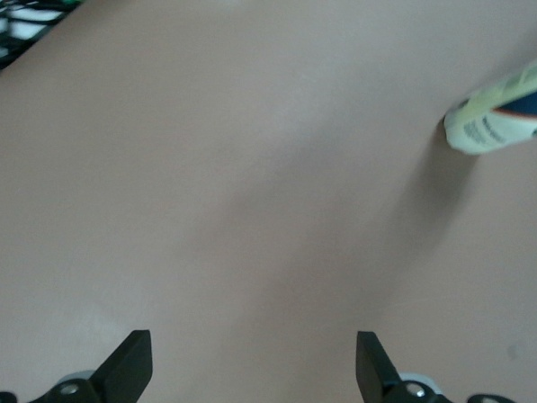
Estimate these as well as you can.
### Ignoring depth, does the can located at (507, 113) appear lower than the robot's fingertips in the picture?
No.

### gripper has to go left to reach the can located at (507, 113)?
No.

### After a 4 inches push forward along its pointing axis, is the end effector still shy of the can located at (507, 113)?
Yes.

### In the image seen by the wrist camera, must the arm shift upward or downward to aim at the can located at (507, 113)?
Up.

